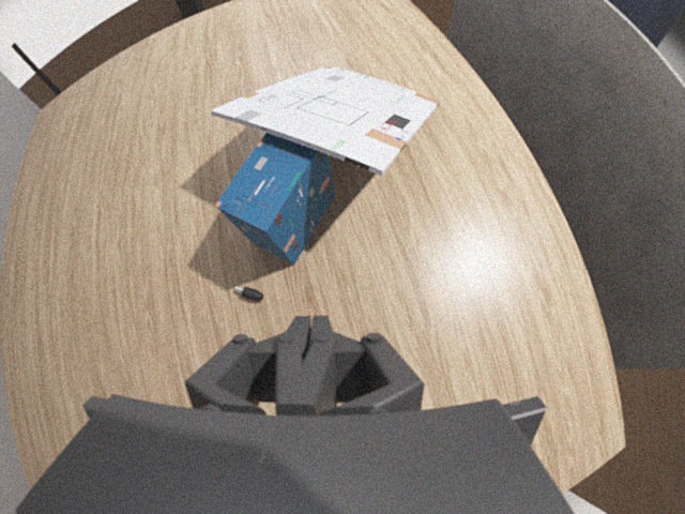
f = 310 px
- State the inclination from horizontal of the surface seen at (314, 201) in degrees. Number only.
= 90
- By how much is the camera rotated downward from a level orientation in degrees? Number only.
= 74
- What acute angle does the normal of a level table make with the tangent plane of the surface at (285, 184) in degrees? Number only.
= 90
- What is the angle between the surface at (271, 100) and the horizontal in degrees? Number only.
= 28
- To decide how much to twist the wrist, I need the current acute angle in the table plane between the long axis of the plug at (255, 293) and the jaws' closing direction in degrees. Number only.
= 18
